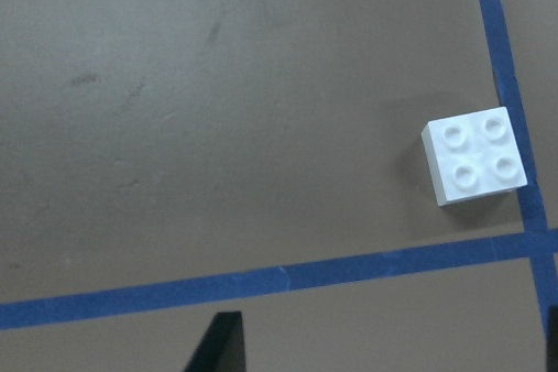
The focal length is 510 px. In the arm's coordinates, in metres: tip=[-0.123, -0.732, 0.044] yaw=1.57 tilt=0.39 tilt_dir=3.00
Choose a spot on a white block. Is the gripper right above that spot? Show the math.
White block: pixel (473, 155)
Where the gripper would land: (380, 315)
Offset right in the image: about 0.036 m
Offset up in the image: about 0.058 m
Image right, in the arm's axes = (cos(yaw), sin(yaw)) = (cos(1.57), sin(1.57)) = (0.001, 1.000)
Image up, in the arm's axes = (-sin(yaw), cos(yaw)) = (-1.000, 0.001)
Move = offset right * image right + offset up * image up = 0.036 * (0.001, 1.000) + 0.058 * (-1.000, 0.001) = (-0.058, 0.036) m
Target = tip + move = (-0.123, -0.732) + (-0.058, 0.036) = (-0.181, -0.696) m
Length of the move = sqrt((-0.058)^2 + 0.036^2) = 0.068 m
Lined up (within 0.02 m)? 0.068 >= 0.02, so no
